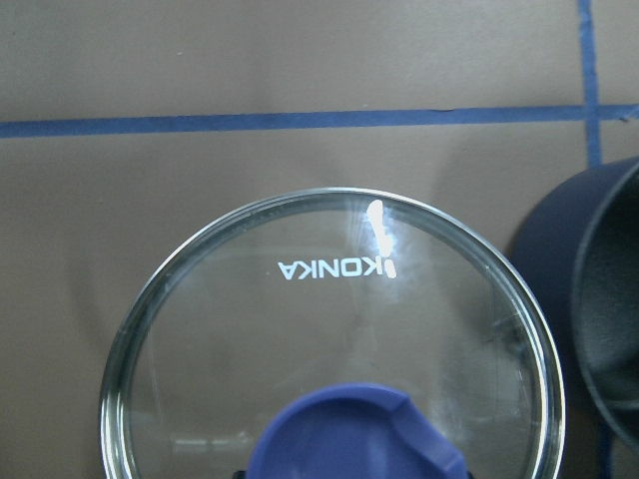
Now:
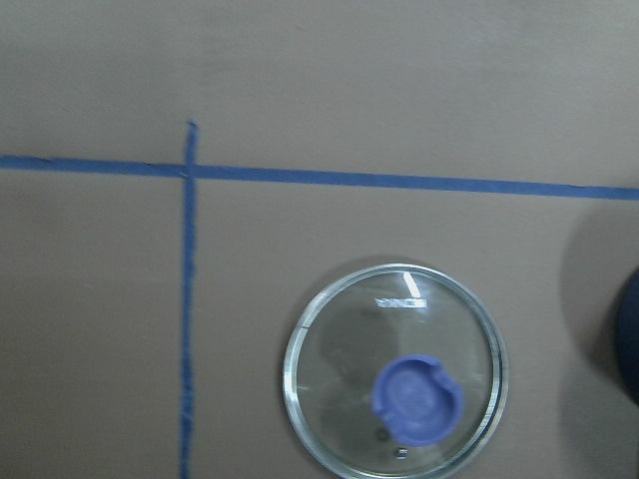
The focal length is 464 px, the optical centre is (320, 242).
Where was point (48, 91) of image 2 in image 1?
out of view
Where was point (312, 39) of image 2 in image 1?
out of view
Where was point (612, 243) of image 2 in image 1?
[496, 179]
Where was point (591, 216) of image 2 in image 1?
[463, 146]
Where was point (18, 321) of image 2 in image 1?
out of view
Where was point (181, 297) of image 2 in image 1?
out of view
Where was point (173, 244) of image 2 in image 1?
out of view
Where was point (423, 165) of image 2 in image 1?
[236, 100]
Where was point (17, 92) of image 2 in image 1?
out of view
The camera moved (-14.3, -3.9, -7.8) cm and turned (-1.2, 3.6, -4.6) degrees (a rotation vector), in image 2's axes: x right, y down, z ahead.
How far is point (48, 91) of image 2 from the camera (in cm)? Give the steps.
Same point in image 1: out of view, so can't triangulate
Depth ≈ 33.1 cm
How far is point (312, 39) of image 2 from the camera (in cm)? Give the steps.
Same point in image 1: out of view, so can't triangulate
Depth ≈ 34.9 cm
